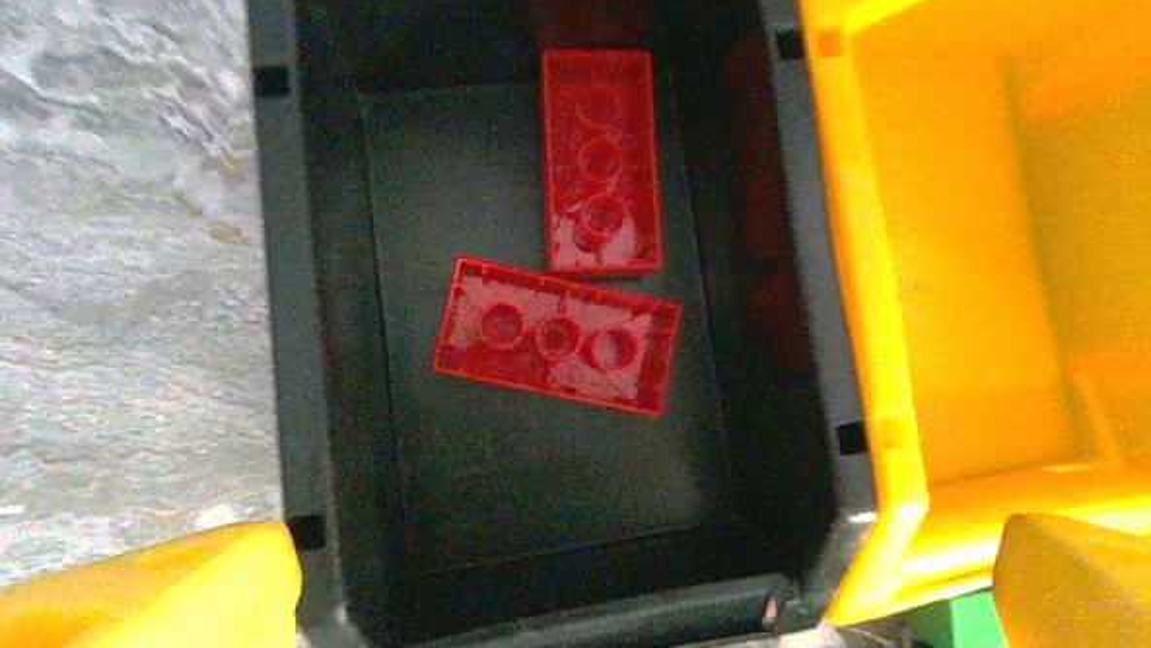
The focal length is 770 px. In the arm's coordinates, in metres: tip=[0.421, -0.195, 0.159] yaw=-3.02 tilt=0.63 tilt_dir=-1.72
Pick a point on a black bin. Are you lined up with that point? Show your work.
Black bin: pixel (269, 294)
Spot straight below the gripper: (556, 465)
Offset right in the image ≈ -0.063 m
Offset up in the image ≈ 0.040 m
Image right, in the arm's axes = (cos(yaw), sin(yaw)) = (cos(-3.02), sin(-3.02)) = (-0.993, -0.121)
Image up, in the arm's axes = (-sin(yaw), cos(yaw)) = (0.121, -0.993)
Move = offset right · image right + offset up · image up = -0.063 · (-0.993, -0.121) + 0.040 · (0.121, -0.993) = (0.067, -0.032) m
New position = tip + move = (0.421, -0.195) + (0.067, -0.032) = (0.488, -0.227) m
Distance to move = √(0.067² + (-0.032)²) = 0.074 m
Lined up (within 0.02 m)? 0.074 ≥ 0.02, so no
